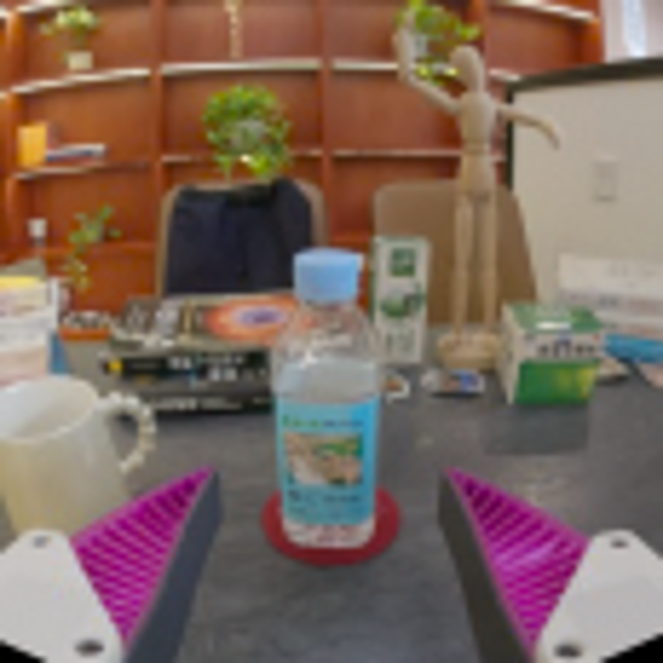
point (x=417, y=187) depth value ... 1097 millimeters
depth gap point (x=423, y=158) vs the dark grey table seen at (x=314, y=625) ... 2234 millimeters
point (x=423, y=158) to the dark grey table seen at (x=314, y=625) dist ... 2510 millimeters
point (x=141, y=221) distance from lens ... 2371 millimeters
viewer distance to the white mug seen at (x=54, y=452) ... 236 millimeters
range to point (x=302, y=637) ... 218 millimeters
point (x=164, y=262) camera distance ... 1039 millimeters
